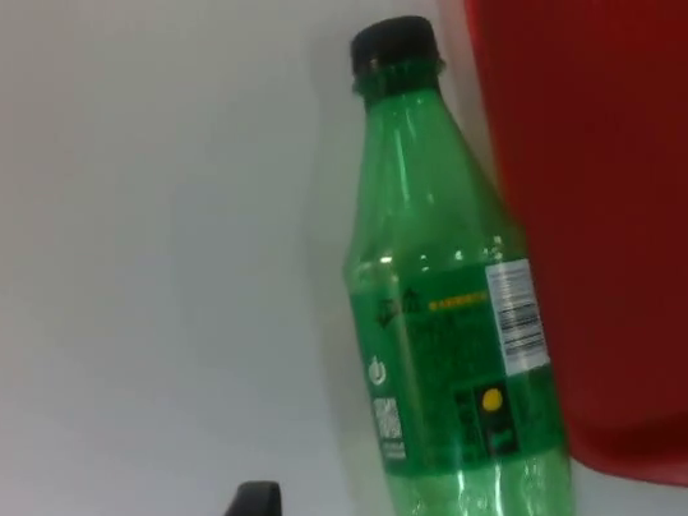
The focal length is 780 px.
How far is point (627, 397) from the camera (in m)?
0.298
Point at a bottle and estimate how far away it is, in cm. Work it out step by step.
Position in the image: (435, 268)
Edge pixels: (359, 342), (537, 306)
Size in the image = sqrt((537 - 359)^2 + (342 - 306)^2) = 182 px
Actual size ≈ 5.8 cm
Depth = focal length * actual size / size in the image = 780 * 5.8 / 182 = 24.9 cm
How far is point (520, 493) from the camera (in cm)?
24.2
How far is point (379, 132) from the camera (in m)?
0.268
